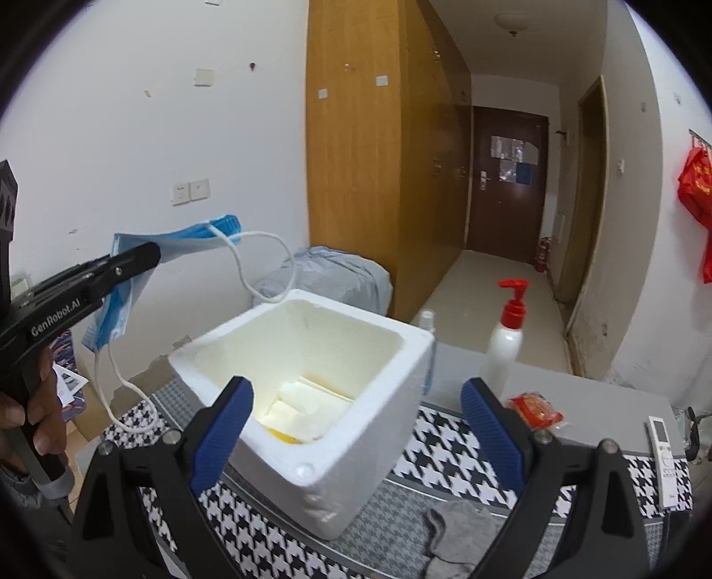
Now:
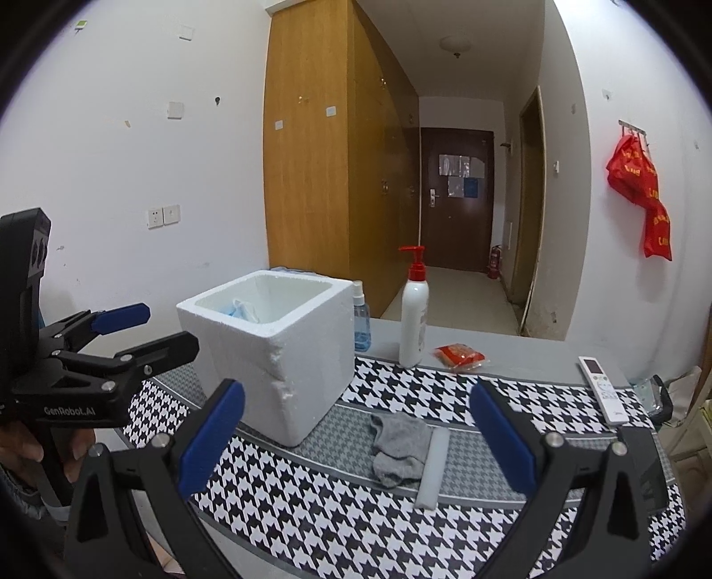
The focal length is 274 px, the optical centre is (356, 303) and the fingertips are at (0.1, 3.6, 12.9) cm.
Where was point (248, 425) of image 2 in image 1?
[272, 502]
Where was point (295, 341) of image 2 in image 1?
[347, 465]
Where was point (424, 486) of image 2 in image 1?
out of view
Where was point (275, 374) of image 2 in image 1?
[313, 506]
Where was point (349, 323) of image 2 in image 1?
[417, 392]
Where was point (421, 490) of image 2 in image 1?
out of view
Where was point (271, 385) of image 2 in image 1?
[308, 513]
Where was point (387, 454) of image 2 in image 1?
[443, 559]
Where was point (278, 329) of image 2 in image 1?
[324, 465]
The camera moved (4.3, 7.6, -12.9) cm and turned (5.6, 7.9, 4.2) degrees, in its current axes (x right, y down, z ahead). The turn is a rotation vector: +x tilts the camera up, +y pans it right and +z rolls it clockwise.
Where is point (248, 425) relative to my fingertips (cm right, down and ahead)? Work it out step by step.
In image 1: (272, 502)
Lens distortion: too large to triangulate
Estimated depth ≈ 31.6 cm
Right of the camera ≈ -14.4 cm
Down from the camera ≈ 16.2 cm
Offset = (right, down, depth) - fingertips = (-14.4, 16.2, 31.6) - (0.1, 3.6, 12.9) = (-14.5, 12.6, 18.7) cm
Between the fingers? no
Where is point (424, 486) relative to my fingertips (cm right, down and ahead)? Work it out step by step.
In image 1: out of view, so can't triangulate
Estimated depth ≈ 22.7 cm
Right of the camera ≈ 6.9 cm
Down from the camera ≈ 18.8 cm
Offset = (right, down, depth) - fingertips = (6.9, 18.8, 22.7) - (0.1, 3.6, 12.9) = (6.8, 15.2, 9.8) cm
Between the fingers? no
